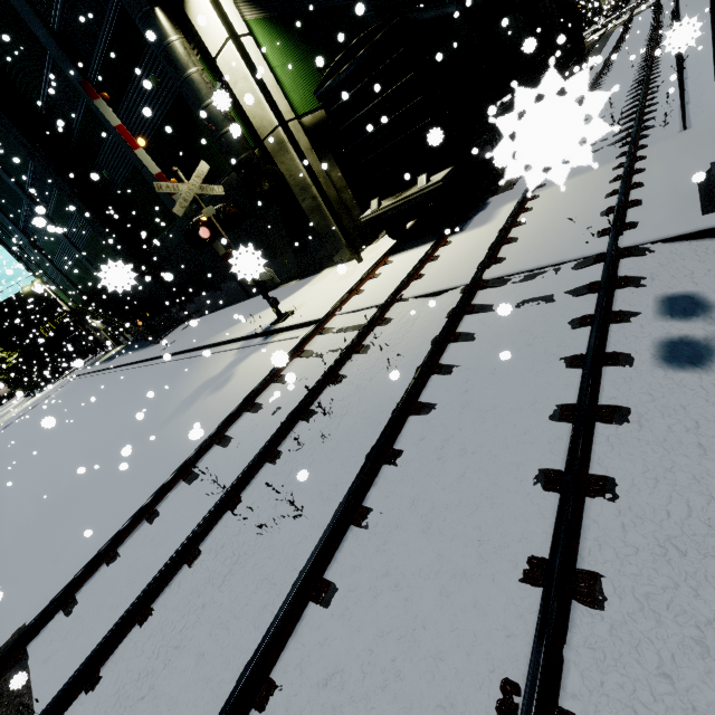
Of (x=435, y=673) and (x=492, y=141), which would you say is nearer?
(x=435, y=673)

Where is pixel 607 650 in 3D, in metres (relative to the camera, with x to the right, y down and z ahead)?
(1.49, 1.75, 2.14)

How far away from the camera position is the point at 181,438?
8977mm

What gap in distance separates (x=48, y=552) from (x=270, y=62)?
15.0 meters

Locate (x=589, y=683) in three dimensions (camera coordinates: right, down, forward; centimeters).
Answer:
(135, 189, 207)

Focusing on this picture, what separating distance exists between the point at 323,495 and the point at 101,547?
14.4ft

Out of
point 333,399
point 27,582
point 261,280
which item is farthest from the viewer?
point 261,280

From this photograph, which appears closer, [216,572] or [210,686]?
[210,686]

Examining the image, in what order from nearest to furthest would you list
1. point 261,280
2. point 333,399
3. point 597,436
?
point 597,436 < point 333,399 < point 261,280

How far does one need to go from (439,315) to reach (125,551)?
263 inches

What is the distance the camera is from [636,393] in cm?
336

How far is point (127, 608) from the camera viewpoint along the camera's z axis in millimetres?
4430

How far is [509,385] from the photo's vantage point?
4266 mm

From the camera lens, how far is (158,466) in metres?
8.32

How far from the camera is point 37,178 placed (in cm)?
2327

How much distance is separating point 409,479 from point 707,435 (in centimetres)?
258

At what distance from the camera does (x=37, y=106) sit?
17875 millimetres

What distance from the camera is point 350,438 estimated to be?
5.12 metres

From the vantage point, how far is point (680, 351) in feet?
11.5

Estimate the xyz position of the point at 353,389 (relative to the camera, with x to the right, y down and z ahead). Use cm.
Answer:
(-7, 55, 620)

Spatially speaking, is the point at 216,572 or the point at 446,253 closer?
the point at 216,572

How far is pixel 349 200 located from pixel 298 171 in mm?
2401

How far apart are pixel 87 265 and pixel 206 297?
13551 millimetres
